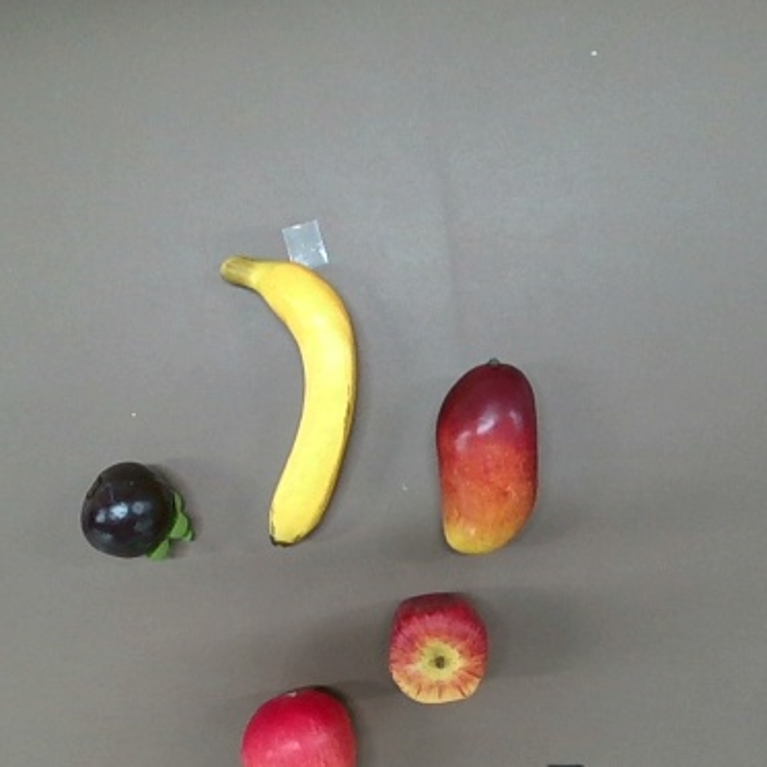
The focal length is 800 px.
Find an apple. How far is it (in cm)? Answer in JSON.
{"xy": [439, 650], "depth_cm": 49.7}
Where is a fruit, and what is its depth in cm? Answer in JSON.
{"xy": [299, 753], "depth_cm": 51.0}
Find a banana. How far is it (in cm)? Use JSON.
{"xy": [327, 393], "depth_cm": 50.0}
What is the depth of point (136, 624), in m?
0.572
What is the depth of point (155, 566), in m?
0.564
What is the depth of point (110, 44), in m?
0.510
